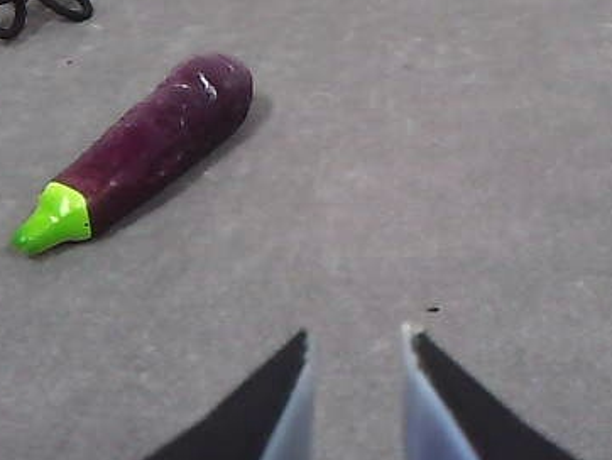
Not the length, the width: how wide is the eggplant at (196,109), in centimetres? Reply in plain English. A grasp on the eggplant at (196,109) requires a jaw opening of about 3.7 cm.
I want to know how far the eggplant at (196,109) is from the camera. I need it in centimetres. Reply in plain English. The eggplant at (196,109) appears at a camera distance of 38.6 cm.
